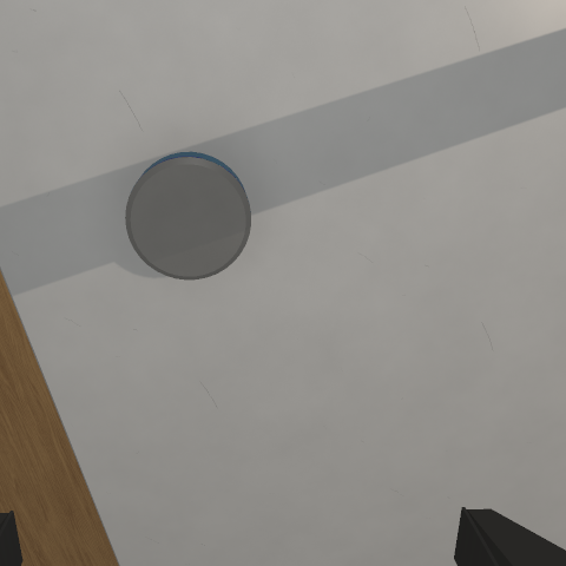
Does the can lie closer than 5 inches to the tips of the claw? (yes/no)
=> no
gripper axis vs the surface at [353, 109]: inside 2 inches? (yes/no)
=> no
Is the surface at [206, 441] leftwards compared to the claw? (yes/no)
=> yes
